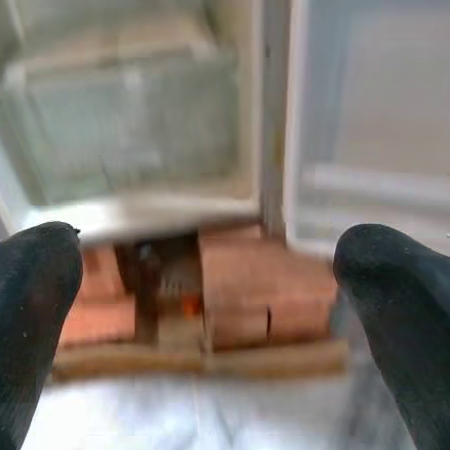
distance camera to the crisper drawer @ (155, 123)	673 mm.
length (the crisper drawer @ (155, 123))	348 mm.
